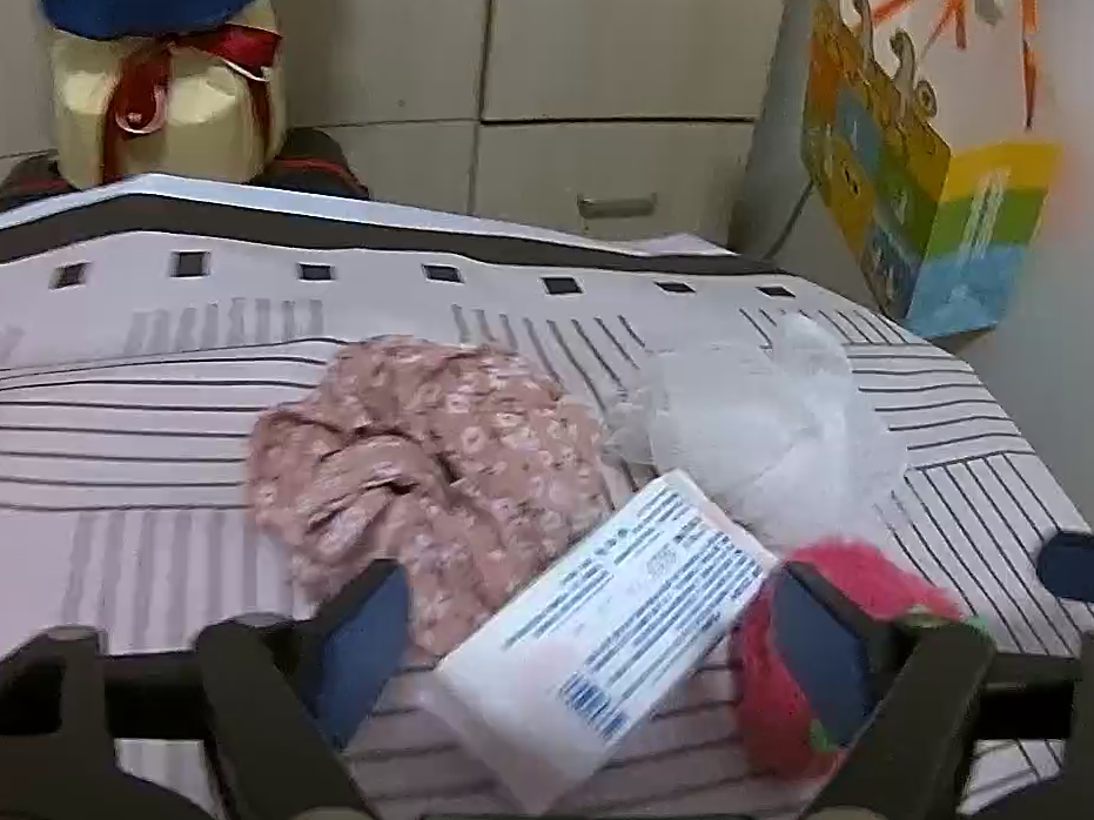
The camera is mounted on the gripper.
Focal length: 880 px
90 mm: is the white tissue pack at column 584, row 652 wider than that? No.
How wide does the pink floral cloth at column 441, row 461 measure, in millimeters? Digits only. 84
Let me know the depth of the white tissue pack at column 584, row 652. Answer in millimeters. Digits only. 191
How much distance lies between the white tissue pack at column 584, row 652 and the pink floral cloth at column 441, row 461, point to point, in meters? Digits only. 0.064
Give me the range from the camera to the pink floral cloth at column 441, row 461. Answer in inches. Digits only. 8.8
